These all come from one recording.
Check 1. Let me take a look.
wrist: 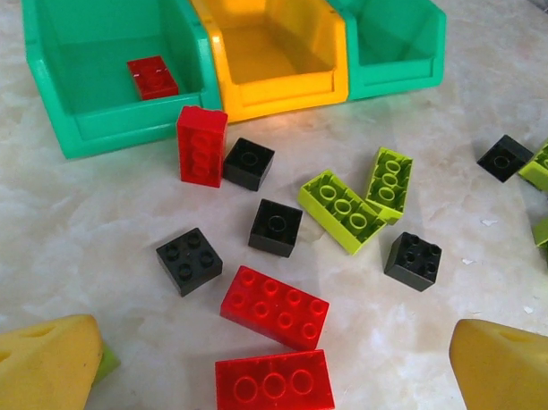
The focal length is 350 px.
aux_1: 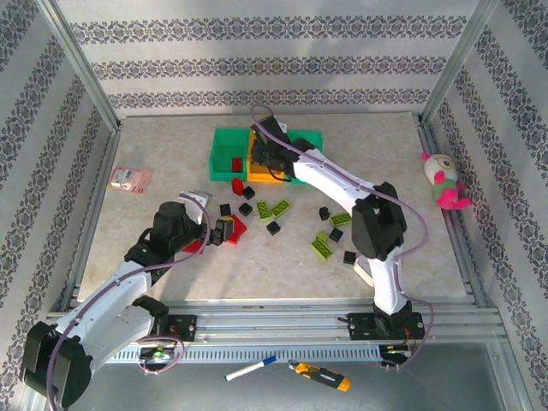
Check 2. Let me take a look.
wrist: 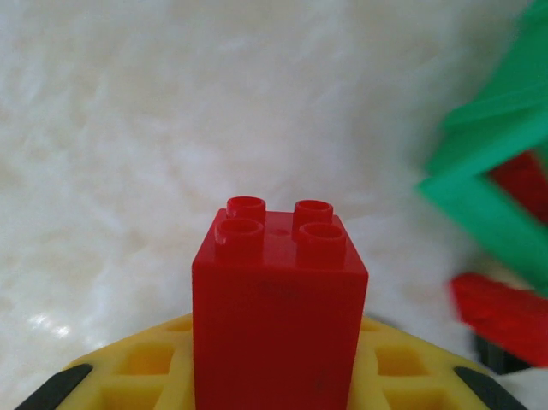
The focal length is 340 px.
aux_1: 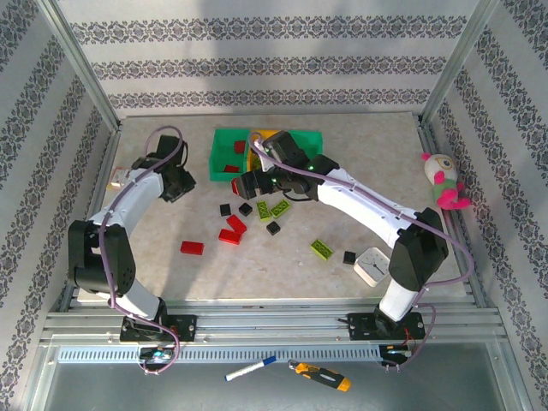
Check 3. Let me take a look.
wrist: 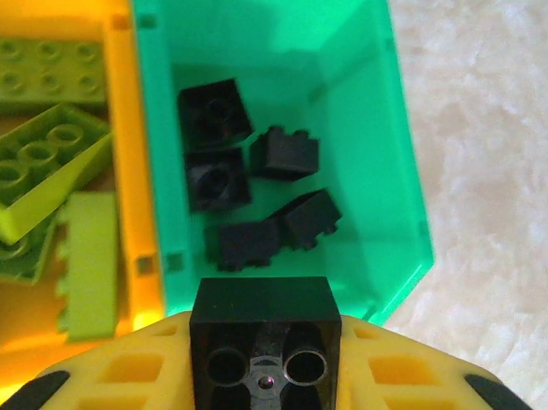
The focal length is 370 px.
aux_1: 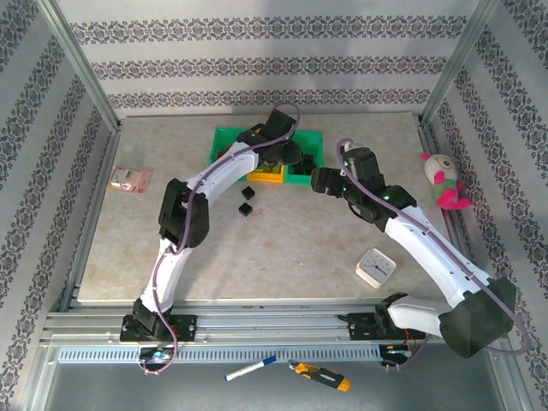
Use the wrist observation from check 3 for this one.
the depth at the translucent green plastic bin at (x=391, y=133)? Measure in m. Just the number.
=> 0.175
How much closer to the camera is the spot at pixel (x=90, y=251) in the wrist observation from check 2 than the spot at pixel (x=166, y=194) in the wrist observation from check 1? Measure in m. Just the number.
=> 0.089
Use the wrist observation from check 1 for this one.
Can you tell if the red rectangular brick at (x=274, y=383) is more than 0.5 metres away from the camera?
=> No
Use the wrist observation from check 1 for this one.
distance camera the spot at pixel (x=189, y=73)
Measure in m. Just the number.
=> 0.308
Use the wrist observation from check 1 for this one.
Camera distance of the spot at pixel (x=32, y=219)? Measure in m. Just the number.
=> 0.245
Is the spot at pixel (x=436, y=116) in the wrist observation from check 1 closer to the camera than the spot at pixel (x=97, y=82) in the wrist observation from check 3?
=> No
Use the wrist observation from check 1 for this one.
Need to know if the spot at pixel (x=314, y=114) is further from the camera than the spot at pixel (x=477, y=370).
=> Yes
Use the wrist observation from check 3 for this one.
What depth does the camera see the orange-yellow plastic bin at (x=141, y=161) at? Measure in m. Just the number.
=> 0.127
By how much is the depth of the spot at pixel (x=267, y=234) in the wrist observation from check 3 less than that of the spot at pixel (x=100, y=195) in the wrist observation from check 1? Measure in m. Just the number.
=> 0.077
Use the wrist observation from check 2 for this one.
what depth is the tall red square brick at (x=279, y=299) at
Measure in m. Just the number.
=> 0.057
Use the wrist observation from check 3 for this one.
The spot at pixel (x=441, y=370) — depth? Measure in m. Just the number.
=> 0.066
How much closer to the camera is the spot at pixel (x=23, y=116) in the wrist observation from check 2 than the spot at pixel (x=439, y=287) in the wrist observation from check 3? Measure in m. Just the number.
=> 0.097
